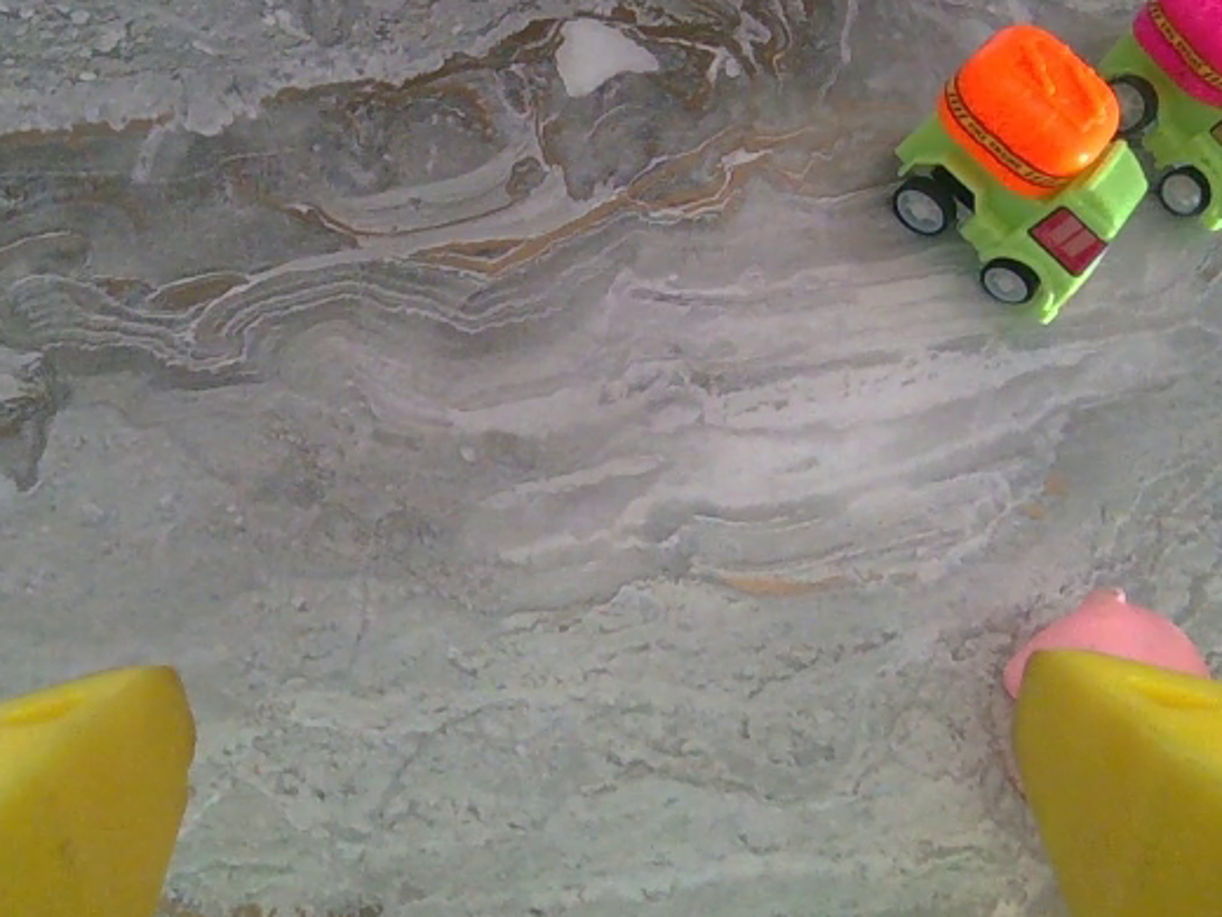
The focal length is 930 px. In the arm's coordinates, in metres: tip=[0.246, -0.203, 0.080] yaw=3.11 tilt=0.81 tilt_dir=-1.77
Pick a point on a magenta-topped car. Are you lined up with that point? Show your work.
Magenta-topped car: at (1218, 67)
Where the gripper would land if lowered vertically: (526, 701)
Gap right in the image ≈ 0.134 m
Gap up in the image ≈ 0.121 m
Image right, in the arm's axes = (cos(yaw), sin(yaw)) = (cos(3.11), sin(3.11)) = (-1.000, 0.032)
Image up, in the arm's axes = (-sin(yaw), cos(yaw)) = (-0.032, -1.000)
Move = gap right × image right + gap up × image up = 0.134 × (-1.000, 0.032) + 0.121 × (-0.032, -1.000) = (-0.138, -0.117) m
New position = tip + move = (0.246, -0.203) + (-0.138, -0.117) = (0.108, -0.320) m
Distance to move = √((-0.138)² + (-0.117)²) = 0.181 m
Lined up (within 0.02 m)? 0.181 ≥ 0.02, so no
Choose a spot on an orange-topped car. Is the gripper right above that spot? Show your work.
Orange-topped car: at (1021, 158)
Where the gripper would land if lowered vertically: (526, 701)
Gap right in the image ≈ 0.085 m
Gap up in the image ≈ 0.094 m
Image right, in the arm's axes = (cos(yaw), sin(yaw)) = (cos(3.11), sin(3.11)) = (-1.000, 0.032)
Image up, in the arm's axes = (-sin(yaw), cos(yaw)) = (-0.032, -1.000)
Move = gap right × image right + gap up × image up = 0.085 × (-1.000, 0.032) + 0.094 × (-0.032, -1.000) = (-0.088, -0.091) m
New position = tip + move = (0.246, -0.203) + (-0.088, -0.091) = (0.158, -0.294) m
Distance to move = √((-0.088)² + (-0.091)²) = 0.127 m
Lined up (within 0.02 m)? 0.127 ≥ 0.02, so no
